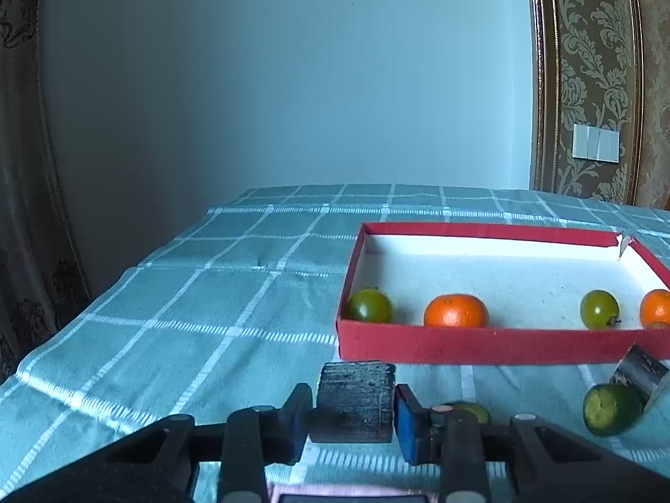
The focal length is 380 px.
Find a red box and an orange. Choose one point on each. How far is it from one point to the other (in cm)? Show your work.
Red box: pixel (531, 276), depth ≈ 35.0 cm
Orange: pixel (463, 310), depth ≈ 23.9 cm
Gap across the image ≈ 11.0 cm
Depth gap = 35.0 − 23.9 = 11.1 cm
Distance = √(gap across the image² + depth gap²) = √(11.0² + 11.1²) = 15.6 cm
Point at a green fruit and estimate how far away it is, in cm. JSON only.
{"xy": [599, 306], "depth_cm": 25.7}
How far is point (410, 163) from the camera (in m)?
0.872
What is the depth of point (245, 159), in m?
0.828
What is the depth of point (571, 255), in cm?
38.2
